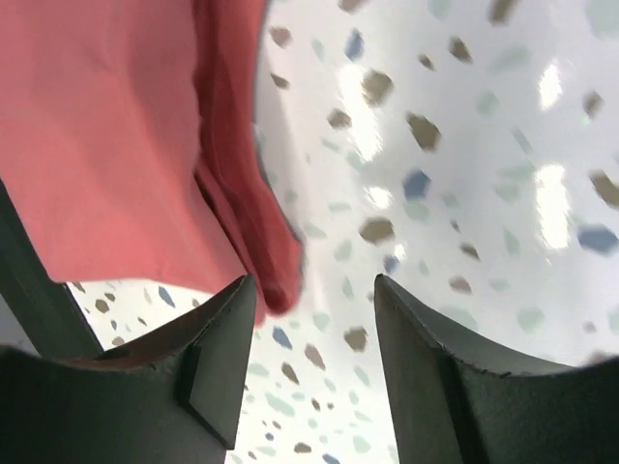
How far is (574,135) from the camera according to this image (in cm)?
15.2

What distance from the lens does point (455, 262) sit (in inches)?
7.64

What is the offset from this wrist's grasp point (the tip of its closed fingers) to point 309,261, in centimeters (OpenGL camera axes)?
(-0.3, 0.4, -8.1)

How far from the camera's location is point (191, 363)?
77mm

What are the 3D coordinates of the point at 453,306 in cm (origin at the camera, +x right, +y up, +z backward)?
(7.3, -3.7, -20.5)

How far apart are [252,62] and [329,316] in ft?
0.501

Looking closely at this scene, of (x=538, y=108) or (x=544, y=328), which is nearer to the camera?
(x=538, y=108)

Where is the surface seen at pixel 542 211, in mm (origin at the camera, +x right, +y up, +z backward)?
(100, 12, -168)

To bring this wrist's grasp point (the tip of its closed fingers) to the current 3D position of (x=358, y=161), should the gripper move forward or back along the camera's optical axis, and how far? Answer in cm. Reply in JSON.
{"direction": "forward", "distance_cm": 4.3}

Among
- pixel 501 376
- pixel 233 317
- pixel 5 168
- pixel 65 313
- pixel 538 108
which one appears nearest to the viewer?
pixel 501 376

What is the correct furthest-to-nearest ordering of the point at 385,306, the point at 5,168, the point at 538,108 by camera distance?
the point at 5,168
the point at 538,108
the point at 385,306

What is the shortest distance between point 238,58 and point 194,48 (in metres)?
0.025

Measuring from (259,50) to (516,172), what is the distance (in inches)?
5.30

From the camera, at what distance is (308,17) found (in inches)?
6.81

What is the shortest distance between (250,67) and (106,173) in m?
0.106

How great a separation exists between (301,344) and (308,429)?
0.087 m

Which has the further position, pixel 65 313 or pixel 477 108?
pixel 65 313

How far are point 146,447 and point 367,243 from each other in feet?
0.525

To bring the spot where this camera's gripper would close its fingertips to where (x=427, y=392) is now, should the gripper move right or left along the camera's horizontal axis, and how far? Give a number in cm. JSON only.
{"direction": "right", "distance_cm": 2.5}

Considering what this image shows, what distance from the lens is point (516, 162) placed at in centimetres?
16.4

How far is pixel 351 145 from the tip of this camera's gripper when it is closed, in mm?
78

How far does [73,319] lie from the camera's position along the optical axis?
0.368 m

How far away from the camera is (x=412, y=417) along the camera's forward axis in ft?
0.309

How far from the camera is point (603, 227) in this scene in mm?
161

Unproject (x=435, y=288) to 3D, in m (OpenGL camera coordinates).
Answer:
(0.064, -0.027, -0.205)

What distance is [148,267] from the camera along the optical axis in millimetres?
261

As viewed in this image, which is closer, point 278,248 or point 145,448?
point 145,448
